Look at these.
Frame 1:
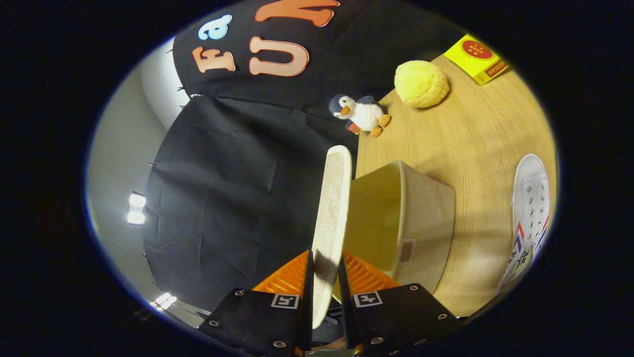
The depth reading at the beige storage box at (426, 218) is 7.3in.
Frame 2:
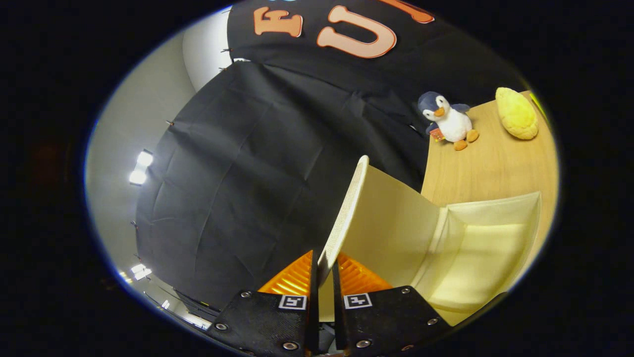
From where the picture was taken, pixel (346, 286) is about 3.3in away.
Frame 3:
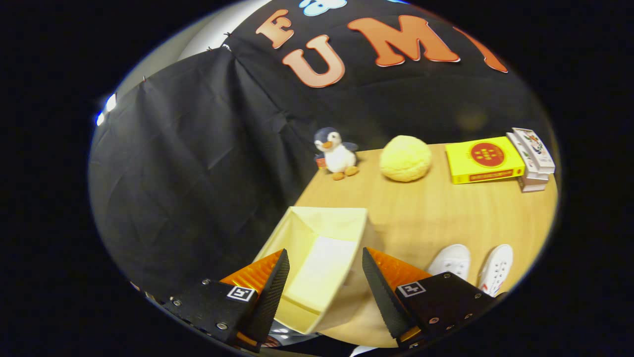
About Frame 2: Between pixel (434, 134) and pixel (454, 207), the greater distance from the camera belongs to pixel (434, 134).
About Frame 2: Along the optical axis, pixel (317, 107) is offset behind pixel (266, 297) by 27.9in.
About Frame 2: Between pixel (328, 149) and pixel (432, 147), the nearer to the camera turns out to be pixel (432, 147).
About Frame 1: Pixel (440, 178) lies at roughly 11.4in from the camera.
